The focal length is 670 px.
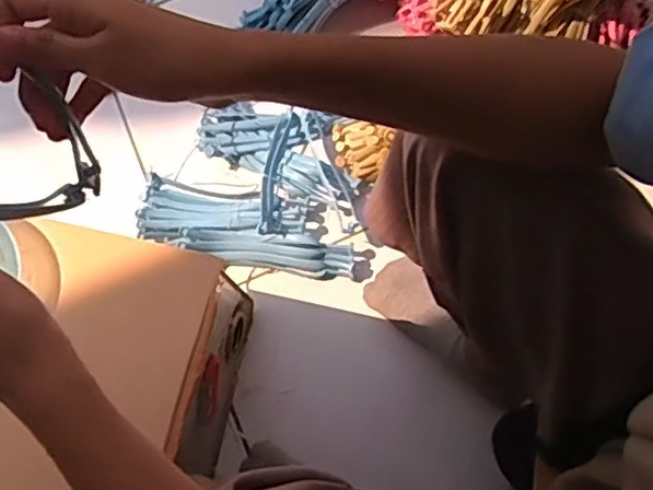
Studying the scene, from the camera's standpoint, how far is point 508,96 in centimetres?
34.8

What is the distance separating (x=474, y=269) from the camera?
0.44 metres

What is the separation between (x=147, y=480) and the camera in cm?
28.8

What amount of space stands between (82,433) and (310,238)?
0.49m

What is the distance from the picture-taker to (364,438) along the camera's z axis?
72.2 cm

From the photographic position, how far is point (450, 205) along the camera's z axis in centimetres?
41.6

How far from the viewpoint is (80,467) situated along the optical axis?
0.907 ft

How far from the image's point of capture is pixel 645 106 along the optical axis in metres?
0.32

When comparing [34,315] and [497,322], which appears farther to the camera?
[497,322]

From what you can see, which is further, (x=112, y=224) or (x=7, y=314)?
(x=112, y=224)

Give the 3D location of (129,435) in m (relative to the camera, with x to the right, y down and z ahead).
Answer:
(-0.086, 0.084, 0.293)

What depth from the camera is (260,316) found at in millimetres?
759

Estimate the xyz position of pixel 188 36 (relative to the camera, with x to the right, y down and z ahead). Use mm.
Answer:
(-67, -101, 324)

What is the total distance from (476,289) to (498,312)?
0.078ft

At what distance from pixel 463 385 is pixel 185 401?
33.1 centimetres

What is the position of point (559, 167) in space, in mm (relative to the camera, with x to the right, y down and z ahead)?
(130, -43, 376)

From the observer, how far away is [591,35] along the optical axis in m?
0.71

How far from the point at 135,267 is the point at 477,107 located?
309 millimetres

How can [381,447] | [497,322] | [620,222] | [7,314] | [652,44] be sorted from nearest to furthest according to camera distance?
[7,314] → [652,44] → [620,222] → [497,322] → [381,447]

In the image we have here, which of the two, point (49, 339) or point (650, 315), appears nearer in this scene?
point (49, 339)

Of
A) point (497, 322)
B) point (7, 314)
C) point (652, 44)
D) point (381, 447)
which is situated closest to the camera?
point (7, 314)

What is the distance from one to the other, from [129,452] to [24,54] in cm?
19.0

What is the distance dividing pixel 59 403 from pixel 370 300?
49.4 cm
